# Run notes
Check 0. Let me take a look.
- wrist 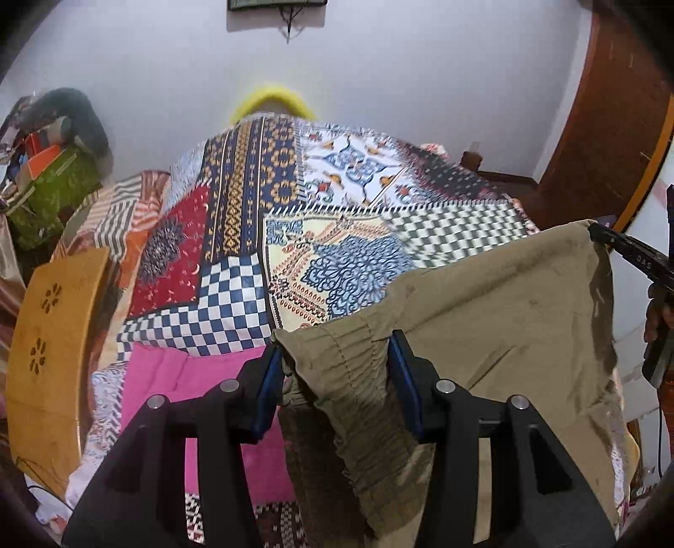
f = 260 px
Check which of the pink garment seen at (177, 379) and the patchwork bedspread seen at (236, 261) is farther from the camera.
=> the patchwork bedspread
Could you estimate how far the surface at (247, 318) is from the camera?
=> ~26.9 centimetres
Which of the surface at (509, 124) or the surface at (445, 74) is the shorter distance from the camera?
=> the surface at (445, 74)
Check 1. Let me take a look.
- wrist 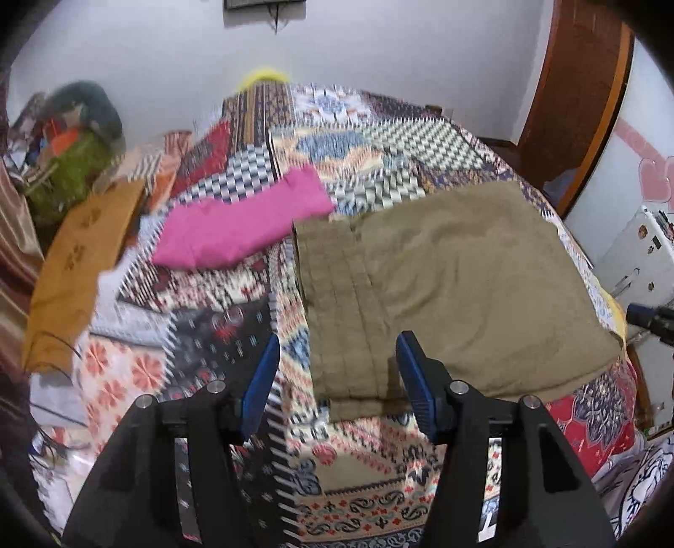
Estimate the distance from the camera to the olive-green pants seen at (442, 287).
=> ~19.8 centimetres
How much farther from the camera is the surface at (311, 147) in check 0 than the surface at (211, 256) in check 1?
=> 12.3 centimetres
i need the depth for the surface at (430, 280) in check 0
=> ~13.3 centimetres
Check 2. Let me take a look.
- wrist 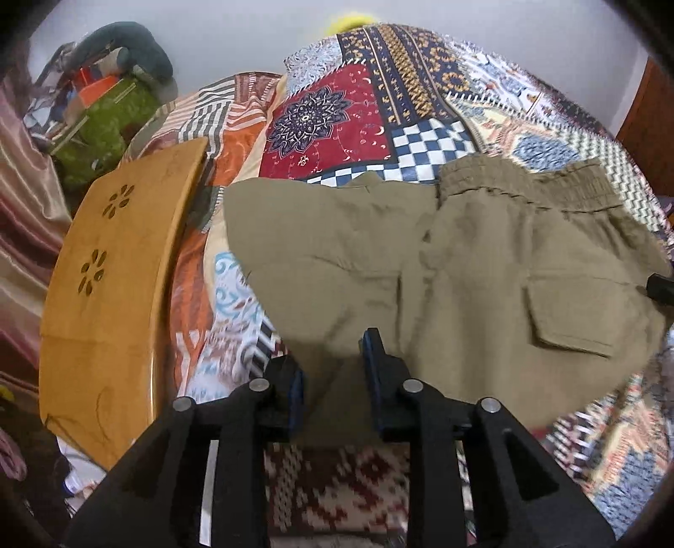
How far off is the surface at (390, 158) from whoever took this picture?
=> ~22.2 centimetres
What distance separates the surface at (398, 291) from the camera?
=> ~13.5 centimetres
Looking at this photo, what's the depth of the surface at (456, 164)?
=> ~18.5 centimetres
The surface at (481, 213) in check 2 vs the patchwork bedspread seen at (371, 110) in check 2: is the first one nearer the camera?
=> yep
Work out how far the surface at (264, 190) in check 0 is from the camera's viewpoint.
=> ~36.2 centimetres
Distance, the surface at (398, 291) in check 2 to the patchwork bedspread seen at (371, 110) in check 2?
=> ~22.4 centimetres
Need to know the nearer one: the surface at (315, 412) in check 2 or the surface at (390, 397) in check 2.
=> the surface at (390, 397) in check 2
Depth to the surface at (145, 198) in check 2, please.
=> ~30.1 centimetres
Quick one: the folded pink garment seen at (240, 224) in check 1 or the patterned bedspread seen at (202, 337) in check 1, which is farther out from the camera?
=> the folded pink garment
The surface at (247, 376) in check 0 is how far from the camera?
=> ~8.1 centimetres
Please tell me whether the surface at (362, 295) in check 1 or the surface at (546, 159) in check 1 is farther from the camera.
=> the surface at (546, 159) in check 1
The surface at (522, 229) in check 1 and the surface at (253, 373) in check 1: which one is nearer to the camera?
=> the surface at (253, 373) in check 1
